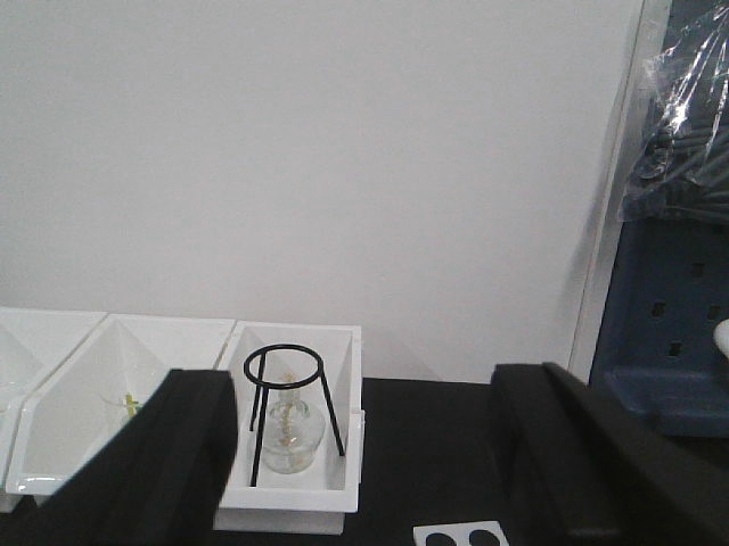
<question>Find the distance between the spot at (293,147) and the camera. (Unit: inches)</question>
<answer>The camera is 27 inches from the spot at (293,147).</answer>
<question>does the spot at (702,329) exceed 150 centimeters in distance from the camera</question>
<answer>no</answer>
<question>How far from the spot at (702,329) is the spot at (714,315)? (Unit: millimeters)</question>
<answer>23 millimeters or so.</answer>
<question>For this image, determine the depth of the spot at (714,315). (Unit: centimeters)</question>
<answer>Close to 73 centimeters.</answer>
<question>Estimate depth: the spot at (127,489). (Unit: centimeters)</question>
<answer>I'd say 8 centimeters.</answer>
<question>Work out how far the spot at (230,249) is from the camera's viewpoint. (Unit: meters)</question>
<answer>Its depth is about 0.74 meters.</answer>
